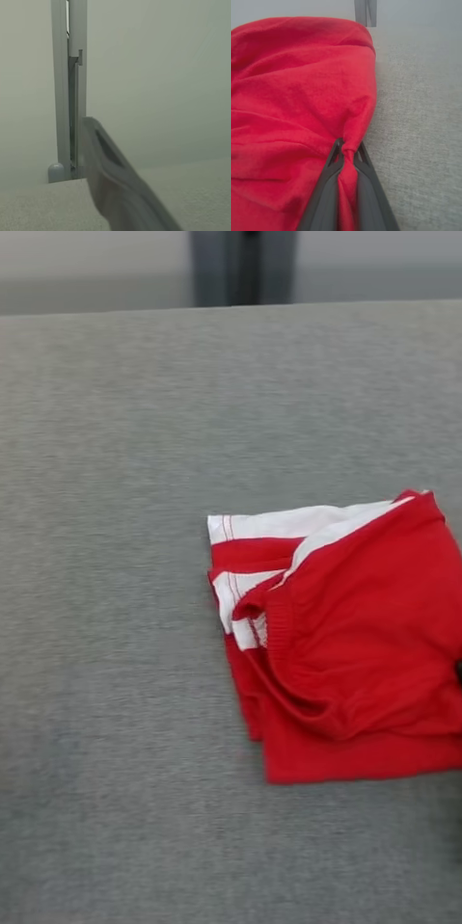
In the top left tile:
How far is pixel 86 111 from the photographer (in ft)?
2.389

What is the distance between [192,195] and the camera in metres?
0.427

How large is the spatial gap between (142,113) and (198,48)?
0.193m

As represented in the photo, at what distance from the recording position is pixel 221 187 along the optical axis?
0.451m

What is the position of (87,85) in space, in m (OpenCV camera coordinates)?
(-0.063, -0.070, 0.707)

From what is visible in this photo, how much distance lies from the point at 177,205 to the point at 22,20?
43.6cm

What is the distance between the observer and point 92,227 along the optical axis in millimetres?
352

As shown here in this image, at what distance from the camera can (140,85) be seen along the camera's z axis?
752mm

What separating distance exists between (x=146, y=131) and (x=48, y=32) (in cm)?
34.8

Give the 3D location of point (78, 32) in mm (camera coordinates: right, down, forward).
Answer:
(-78, -179, 656)

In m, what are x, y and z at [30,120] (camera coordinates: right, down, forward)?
(-0.189, 0.013, 0.672)

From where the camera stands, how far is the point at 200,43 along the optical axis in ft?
2.515

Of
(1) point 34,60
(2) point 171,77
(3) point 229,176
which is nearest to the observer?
(3) point 229,176

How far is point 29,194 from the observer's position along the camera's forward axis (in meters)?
0.414

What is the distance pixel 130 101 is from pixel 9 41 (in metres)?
0.319

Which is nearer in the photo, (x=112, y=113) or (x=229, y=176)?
(x=229, y=176)

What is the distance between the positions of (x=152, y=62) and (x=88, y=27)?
173mm

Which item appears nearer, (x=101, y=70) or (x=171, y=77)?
(x=101, y=70)

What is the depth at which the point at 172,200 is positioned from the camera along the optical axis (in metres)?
0.410

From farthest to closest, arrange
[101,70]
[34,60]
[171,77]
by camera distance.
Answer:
[171,77], [101,70], [34,60]

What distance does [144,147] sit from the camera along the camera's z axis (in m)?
0.821

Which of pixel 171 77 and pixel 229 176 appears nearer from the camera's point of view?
pixel 229 176
